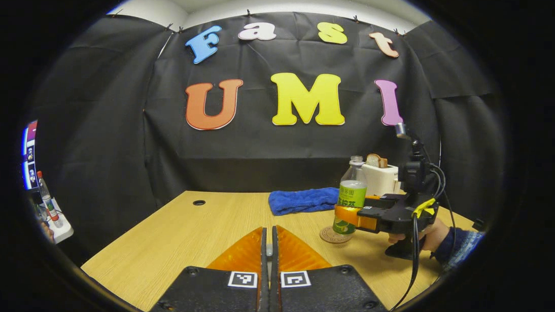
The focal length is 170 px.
Input: Quick one: the spot at (244, 197) nearer the lens than the spot at (359, 183)? Return a boolean.
Output: False
Input: Measure the straight-line distance from the spot at (359, 183) to the spot at (257, 170). Use m.
Output: It comes to 0.497m.
Input: what is distance of the spot at (257, 170) to the camera
Use m.
Output: I'd estimate 0.686m.
Input: how far away is the spot at (277, 68) from the camera in this shot
Use m.
Output: Roughly 0.668m from the viewpoint.
Input: Work out how far the spot at (263, 162) is from the camera's viewpoint. Use m.
Output: About 0.681m from the camera.
Input: How far away from the viewer does the spot at (238, 147) sit (m)?
Output: Depth: 0.680m.
Input: Quick one: depth of the spot at (201, 140) (m)?
Output: About 0.676m.
